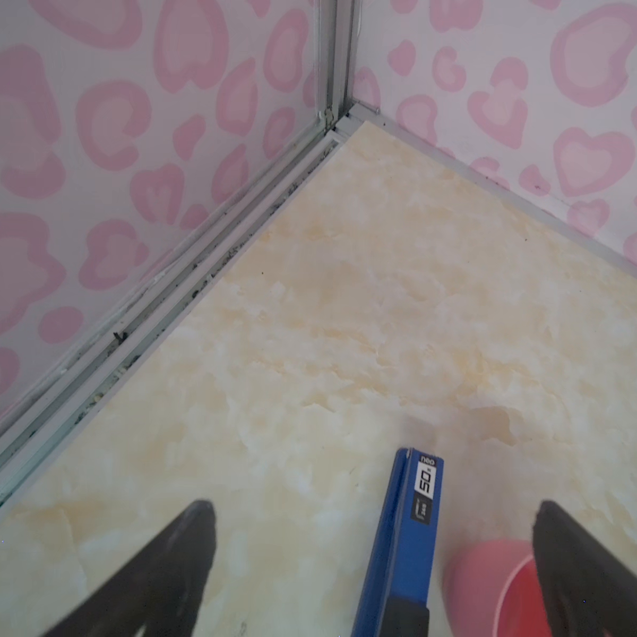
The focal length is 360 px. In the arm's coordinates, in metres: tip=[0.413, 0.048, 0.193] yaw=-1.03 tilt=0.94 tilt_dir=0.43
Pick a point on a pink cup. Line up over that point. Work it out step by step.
Pink cup: pixel (491, 585)
Spot straight below the gripper: (327, 515)
Error right in the image ≈ 0.075 m
Error up in the image ≈ -0.028 m
Image right, in the arm's axes = (cos(yaw), sin(yaw)) = (cos(-1.03), sin(-1.03)) = (0.515, -0.857)
Image up, in the arm's axes = (-sin(yaw), cos(yaw)) = (0.857, 0.515)
Move = error right · image right + error up · image up = 0.075 · (0.515, -0.857) + (-0.028) · (0.857, 0.515) = (0.015, -0.079) m
New position = tip + move = (0.413, 0.048) + (0.015, -0.079) = (0.428, -0.031) m
Length of the move = √(0.015² + (-0.079)²) = 0.080 m
Lined up already (within 0.02 m)? 0.080 ≥ 0.02, so no
